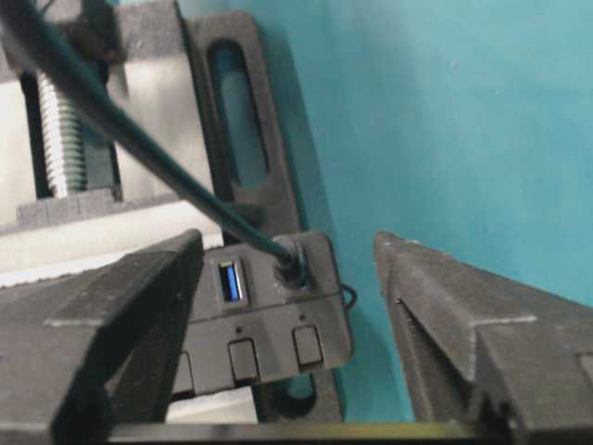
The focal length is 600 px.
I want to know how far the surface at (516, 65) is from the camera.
28.4 cm
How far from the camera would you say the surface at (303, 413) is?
23.7 cm
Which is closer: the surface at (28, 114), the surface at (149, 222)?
the surface at (149, 222)
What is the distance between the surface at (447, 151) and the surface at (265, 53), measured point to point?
9.6 cm
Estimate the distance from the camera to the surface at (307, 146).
27.2 cm
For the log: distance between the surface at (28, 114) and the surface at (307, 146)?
11.6 cm
